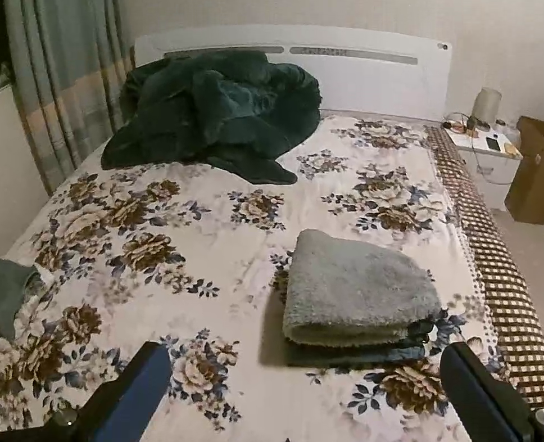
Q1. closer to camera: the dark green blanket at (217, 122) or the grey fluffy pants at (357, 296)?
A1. the grey fluffy pants

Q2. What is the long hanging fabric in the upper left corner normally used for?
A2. Covering a window

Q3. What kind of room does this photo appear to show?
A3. It appears to show a bedroom.

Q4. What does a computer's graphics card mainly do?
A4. It processes and produces the images shown on the screen.

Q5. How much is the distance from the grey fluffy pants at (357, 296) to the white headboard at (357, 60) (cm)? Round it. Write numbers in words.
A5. one hundred fifty-seven centimetres

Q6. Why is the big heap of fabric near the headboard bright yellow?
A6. It isn't bright yellow; the heap is dark green.

